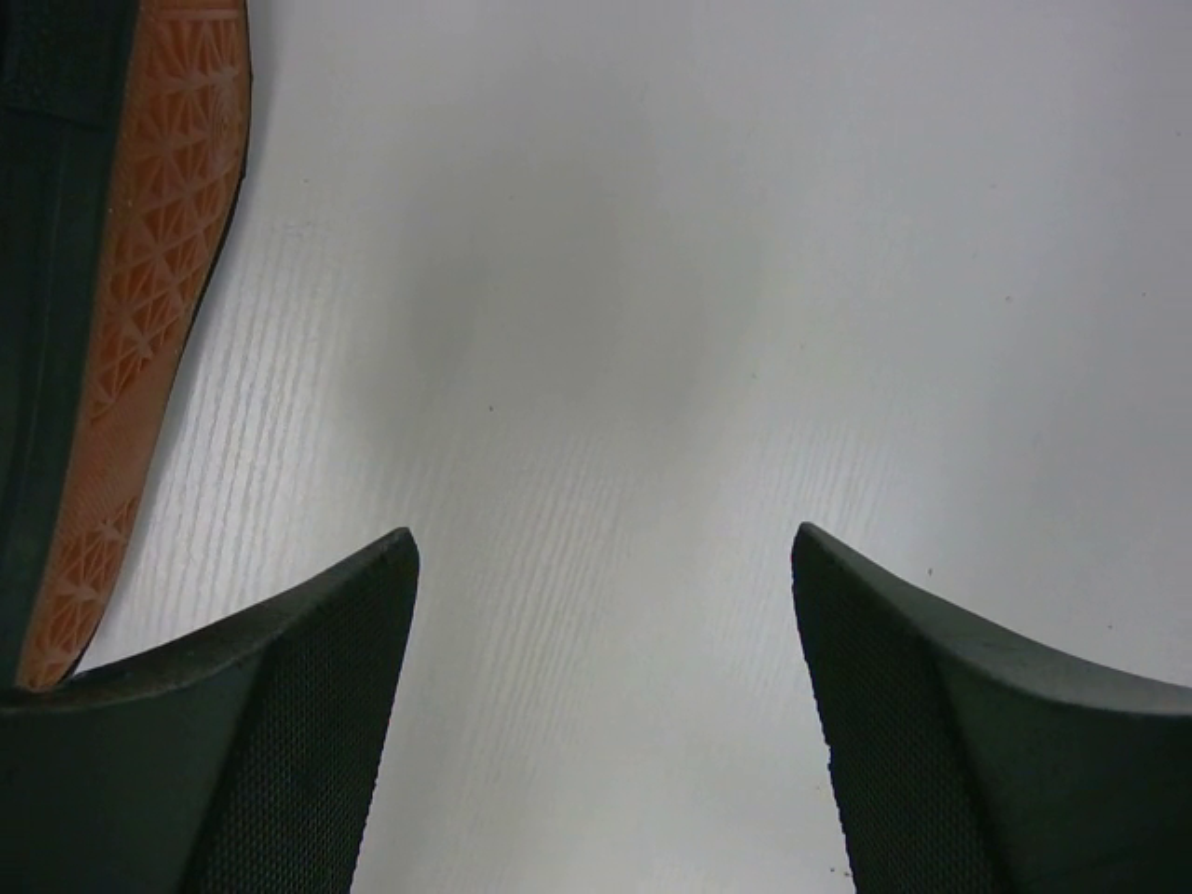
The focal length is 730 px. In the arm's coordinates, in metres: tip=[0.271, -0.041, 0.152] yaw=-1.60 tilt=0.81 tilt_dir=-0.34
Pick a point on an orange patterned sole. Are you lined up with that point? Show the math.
Orange patterned sole: at (183, 120)
Spot straight below the gripper: (490, 457)
Offset right in the picture ≈ -0.087 m
Offset up in the picture ≈ 0.100 m
Picture right, in the arm's axes = (cos(yaw), sin(yaw)) = (cos(-1.60), sin(-1.60)) = (-0.029, -1.000)
Picture up, in the arm's axes = (-sin(yaw), cos(yaw)) = (1.000, -0.029)
Move = offset right × picture right + offset up × picture up = -0.087 × (-0.029, -1.000) + 0.100 × (1.000, -0.029) = (0.103, 0.084) m
New position = tip + move = (0.271, -0.041) + (0.103, 0.084) = (0.374, 0.043) m
Distance to move = √(0.103² + 0.084²) = 0.133 m
Lined up (within 0.02 m)? 0.133 ≥ 0.02, so no
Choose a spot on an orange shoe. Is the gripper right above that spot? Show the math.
Orange shoe: at (121, 92)
Spot straight below the gripper: (490, 457)
Offset right in the picture ≈ -0.094 m
Offset up in the picture ≈ 0.097 m
Picture right, in the arm's axes = (cos(yaw), sin(yaw)) = (cos(-1.60), sin(-1.60)) = (-0.029, -1.000)
Picture up, in the arm's axes = (-sin(yaw), cos(yaw)) = (1.000, -0.029)
Move = offset right × picture right + offset up × picture up = -0.094 × (-0.029, -1.000) + 0.097 × (1.000, -0.029) = (0.100, 0.091) m
New position = tip + move = (0.271, -0.041) + (0.100, 0.091) = (0.371, 0.050) m
Distance to move = √(0.100² + 0.091²) = 0.135 m
Lined up (within 0.02 m)? 0.135 ≥ 0.02, so no
